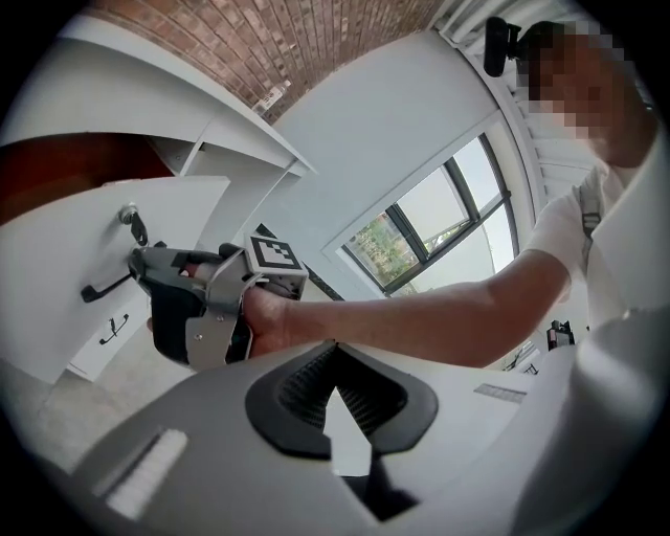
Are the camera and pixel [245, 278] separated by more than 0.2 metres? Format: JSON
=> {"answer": false}
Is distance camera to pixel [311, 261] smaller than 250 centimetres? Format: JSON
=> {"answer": true}
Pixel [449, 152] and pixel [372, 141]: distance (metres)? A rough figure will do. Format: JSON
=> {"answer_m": 0.72}
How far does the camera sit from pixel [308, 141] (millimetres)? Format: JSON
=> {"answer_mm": 1052}
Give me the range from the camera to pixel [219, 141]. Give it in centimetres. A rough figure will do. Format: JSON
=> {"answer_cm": 21}
